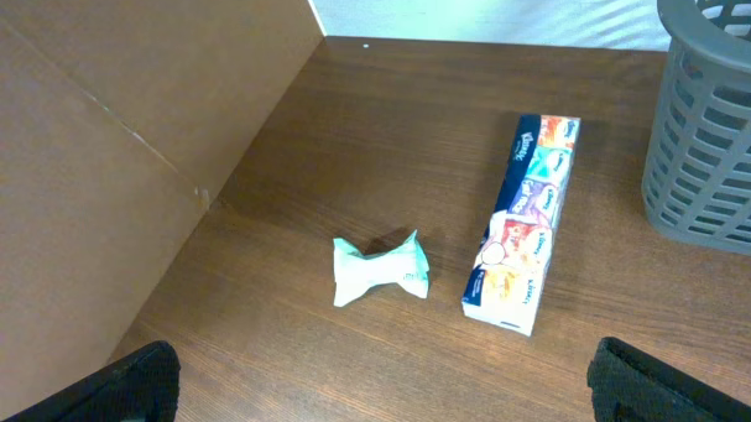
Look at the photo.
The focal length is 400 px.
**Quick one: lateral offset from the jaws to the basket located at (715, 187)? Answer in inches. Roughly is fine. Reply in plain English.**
It's 10 inches right.

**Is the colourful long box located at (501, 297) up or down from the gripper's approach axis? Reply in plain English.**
The gripper should go down.

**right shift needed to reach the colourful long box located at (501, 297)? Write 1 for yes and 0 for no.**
1

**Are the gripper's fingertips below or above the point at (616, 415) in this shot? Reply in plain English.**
In the shot, the gripper's fingertips are above the point at (616, 415).

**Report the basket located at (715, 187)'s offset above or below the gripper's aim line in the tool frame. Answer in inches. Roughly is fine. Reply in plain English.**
Shift 2 inches down.

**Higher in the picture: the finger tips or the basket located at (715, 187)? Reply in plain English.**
In the picture, the basket located at (715, 187) appears higher than the finger tips.

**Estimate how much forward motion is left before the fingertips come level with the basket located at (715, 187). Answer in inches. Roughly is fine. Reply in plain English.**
9 inches more.

